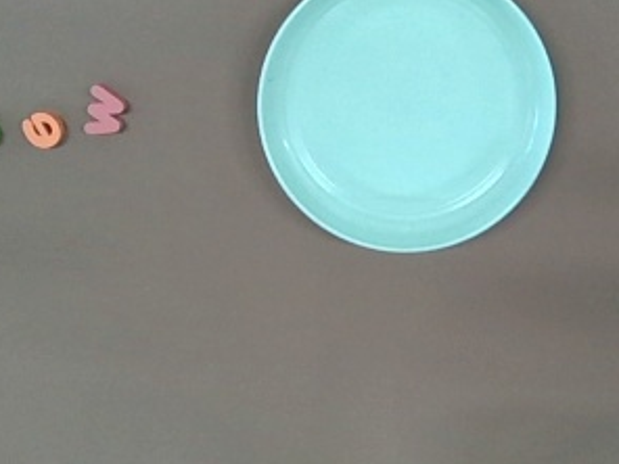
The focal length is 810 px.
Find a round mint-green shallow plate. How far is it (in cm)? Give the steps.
Pixel: (408, 76)
Opposite edges: (258, 105), (555, 105)
Apparent size = 555 - 258 = 297 px
True size ≈ 19.8 cm
Distance from the camera = focal length * true size / apparent size = 810 * 19.8 / 297 = 54.0 cm
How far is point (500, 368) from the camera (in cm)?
62.5
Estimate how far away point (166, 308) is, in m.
0.615
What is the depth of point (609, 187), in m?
0.578
